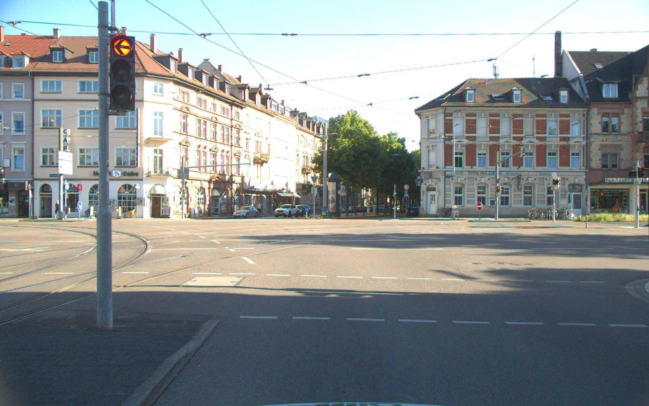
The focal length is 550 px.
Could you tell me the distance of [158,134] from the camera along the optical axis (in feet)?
190

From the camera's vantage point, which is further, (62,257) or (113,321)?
(62,257)

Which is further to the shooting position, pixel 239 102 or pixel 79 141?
pixel 239 102

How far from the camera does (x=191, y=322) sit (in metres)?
6.52

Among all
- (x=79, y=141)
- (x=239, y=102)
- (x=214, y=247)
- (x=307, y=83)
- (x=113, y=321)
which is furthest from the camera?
(x=239, y=102)

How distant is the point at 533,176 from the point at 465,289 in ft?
172

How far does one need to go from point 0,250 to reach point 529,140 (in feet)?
173

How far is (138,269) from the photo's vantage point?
11.2 meters

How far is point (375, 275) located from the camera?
11001 mm

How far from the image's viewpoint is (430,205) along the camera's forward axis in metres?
59.5

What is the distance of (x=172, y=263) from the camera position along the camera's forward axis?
12302 millimetres

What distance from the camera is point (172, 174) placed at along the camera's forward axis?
193 feet

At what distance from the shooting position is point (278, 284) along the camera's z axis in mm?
9484

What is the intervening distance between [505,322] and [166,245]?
12765mm

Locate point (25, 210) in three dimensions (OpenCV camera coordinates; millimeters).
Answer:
(-32089, 1139, 57505)

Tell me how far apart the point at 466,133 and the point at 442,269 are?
4797 cm

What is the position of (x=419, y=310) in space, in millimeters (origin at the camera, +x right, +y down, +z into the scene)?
(1247, 1469, 7580)

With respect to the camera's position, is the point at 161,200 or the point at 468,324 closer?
the point at 468,324

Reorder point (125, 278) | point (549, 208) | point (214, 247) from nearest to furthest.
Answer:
point (125, 278) < point (214, 247) < point (549, 208)

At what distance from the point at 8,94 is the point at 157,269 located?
55970 mm

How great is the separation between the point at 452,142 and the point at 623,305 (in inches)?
1990

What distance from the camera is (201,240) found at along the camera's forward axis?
1901cm

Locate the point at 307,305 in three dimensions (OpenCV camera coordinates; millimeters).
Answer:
(-326, 1429, 7794)
